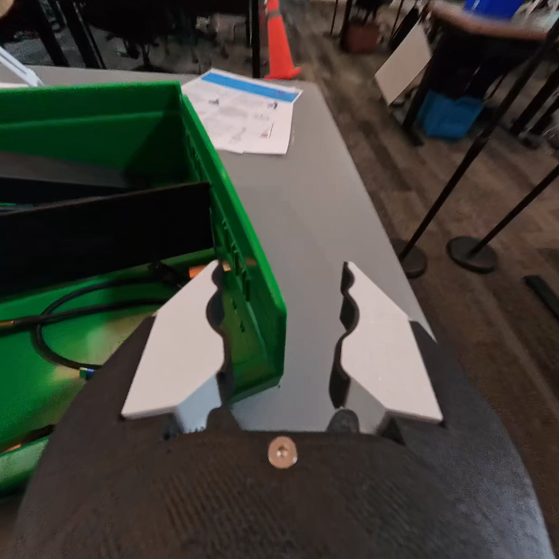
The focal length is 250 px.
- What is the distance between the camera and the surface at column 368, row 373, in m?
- Roughly 0.069 m
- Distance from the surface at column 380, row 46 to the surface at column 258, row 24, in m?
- Roughly 3.316 m
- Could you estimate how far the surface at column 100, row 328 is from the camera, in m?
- Roughly 0.203 m
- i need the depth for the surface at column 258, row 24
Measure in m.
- Roughly 1.502 m
